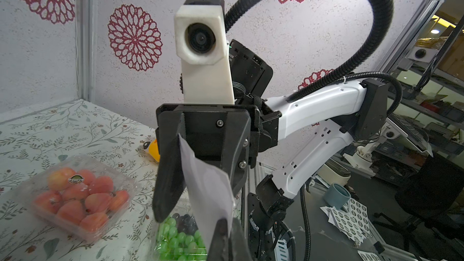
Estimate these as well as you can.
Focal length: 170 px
The approach depth from the fingertips to the strawberry box @ (x=76, y=198) is about 16.9 centimeters.
The arm's lateral step to align the jaws with the strawberry box @ (x=76, y=198) is 29.1 centimeters to the left.
